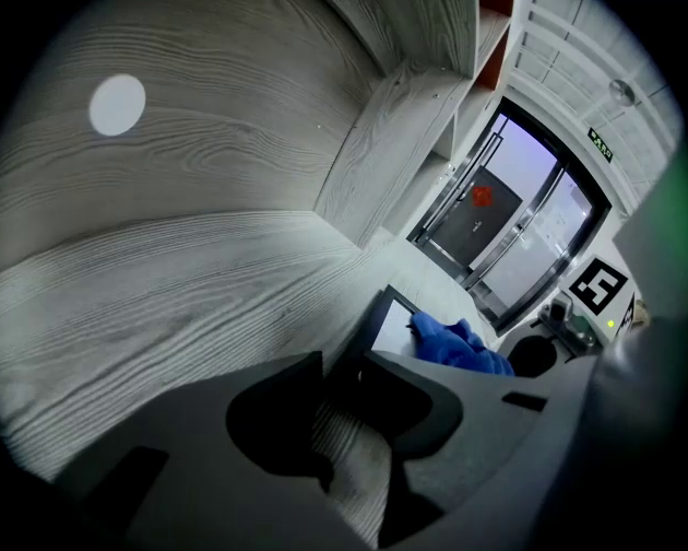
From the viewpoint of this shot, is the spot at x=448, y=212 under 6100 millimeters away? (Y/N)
Y
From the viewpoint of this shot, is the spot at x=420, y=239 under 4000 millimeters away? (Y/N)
Y
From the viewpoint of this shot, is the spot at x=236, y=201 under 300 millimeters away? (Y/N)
Y
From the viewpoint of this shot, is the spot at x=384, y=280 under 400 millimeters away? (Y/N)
Y
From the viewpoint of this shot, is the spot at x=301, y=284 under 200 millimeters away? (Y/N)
Y
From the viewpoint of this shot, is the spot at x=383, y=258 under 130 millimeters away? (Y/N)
N
